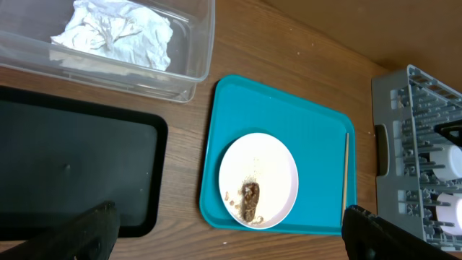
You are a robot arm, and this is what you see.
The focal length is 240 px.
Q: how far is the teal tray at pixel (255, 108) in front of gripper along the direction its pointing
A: 413 mm
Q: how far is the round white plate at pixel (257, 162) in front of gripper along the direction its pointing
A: 333 mm
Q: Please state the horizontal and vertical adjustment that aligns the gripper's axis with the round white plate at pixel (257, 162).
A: right: 52 mm and down: 197 mm
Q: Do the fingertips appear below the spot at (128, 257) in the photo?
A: no
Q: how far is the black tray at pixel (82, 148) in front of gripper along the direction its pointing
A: 236 mm
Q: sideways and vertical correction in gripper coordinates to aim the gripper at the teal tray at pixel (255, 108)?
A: right: 52 mm and down: 111 mm
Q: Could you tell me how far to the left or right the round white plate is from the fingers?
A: right: 52 mm
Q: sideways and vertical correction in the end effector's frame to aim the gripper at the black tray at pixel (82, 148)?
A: left: 228 mm and down: 109 mm
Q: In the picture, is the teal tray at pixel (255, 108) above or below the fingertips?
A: above
